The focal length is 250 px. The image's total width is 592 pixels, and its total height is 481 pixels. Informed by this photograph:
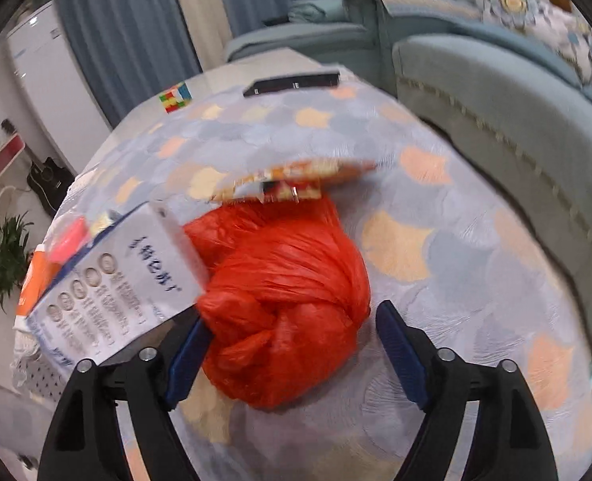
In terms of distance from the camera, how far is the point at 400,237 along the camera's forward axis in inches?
5.94

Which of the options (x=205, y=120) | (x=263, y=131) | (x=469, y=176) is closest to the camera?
(x=469, y=176)

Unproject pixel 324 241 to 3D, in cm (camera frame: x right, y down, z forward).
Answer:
(1.3, 0.0, 10.8)

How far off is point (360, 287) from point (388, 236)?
0.066 metres

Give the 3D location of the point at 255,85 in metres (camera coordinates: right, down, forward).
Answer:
(-0.077, -0.290, 0.387)

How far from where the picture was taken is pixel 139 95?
4.965 ft

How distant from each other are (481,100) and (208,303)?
0.864m

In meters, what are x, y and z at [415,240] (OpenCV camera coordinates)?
(0.078, 0.000, 0.147)

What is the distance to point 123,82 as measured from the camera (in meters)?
1.349

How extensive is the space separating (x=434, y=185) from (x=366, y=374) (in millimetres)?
150

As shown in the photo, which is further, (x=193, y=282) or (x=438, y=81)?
(x=438, y=81)

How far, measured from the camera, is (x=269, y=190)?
0.125m

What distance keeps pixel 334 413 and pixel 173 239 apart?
0.115 m

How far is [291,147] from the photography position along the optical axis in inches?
9.39

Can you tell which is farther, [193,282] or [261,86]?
[261,86]

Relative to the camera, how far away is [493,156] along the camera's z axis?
1.836 feet

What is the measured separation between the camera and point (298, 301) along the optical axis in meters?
0.094

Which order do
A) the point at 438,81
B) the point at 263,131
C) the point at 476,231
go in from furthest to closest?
the point at 438,81
the point at 263,131
the point at 476,231

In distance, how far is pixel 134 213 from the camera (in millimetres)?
96

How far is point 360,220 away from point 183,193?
17.9cm

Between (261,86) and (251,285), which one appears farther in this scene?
(261,86)

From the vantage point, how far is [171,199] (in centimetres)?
23.2

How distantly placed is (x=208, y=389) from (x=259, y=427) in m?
0.037
